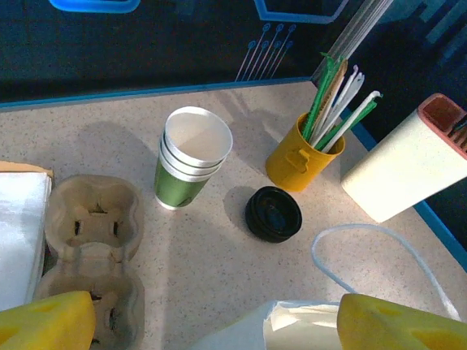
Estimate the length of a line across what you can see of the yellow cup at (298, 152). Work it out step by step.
True size ≈ 8.4 cm
Edges: (282, 140), (322, 170)
Size in pixels = √((322 - 282)² + (170 - 140)²) = 50 px
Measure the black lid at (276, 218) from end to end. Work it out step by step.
True size ≈ 8.6 cm
Edges: (253, 195), (292, 234)
Size in pixels = √((292 - 253)² + (234 - 195)²) = 55 px
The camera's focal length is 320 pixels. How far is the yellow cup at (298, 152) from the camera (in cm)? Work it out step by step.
Distance from the camera = focal length × true size / size in pixels = 320 × 8.4 / 50 = 53.8 cm
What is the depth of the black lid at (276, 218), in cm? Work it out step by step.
Distance from the camera = focal length × true size / size in pixels = 320 × 8.6 / 55 = 50.0 cm
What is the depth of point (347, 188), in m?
0.64
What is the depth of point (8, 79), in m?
0.48
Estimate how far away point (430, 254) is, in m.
0.62
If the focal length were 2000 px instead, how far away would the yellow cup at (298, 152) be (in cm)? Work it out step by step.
Distance from the camera = focal length × true size / size in pixels = 2000 × 8.4 / 50 = 336.0 cm
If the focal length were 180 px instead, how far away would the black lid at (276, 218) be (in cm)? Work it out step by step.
Distance from the camera = focal length × true size / size in pixels = 180 × 8.6 / 55 = 28.1 cm
